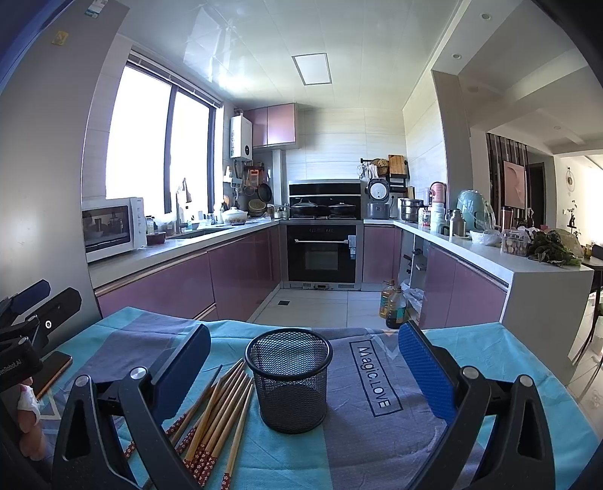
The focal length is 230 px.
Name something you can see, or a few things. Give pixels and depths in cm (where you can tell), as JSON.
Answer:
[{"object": "oven", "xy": [320, 253], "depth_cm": 244.6}, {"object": "black mesh cup", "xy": [290, 381]}, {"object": "phone", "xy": [57, 368]}]

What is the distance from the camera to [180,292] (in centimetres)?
93.9

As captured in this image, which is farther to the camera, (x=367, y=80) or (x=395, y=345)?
(x=367, y=80)

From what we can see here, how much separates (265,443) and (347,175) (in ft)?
9.37

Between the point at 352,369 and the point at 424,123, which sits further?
the point at 424,123

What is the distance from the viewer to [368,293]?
2.39 meters

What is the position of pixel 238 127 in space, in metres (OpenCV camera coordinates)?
(-0.718, -1.488, 2.211)

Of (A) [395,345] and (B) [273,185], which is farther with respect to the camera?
(B) [273,185]

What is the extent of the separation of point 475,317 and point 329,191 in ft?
7.43

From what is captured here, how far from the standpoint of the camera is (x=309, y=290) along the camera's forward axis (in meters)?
2.53

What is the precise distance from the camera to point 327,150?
266.1cm

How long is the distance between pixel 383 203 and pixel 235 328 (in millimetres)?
2320

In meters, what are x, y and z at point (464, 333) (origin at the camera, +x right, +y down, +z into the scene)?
(0.312, 0.139, 0.354)

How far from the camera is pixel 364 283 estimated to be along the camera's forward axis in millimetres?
2430

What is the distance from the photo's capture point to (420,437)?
0.569 ft

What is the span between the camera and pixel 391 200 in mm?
2568

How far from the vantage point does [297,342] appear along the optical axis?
0.25 meters

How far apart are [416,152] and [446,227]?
1430mm
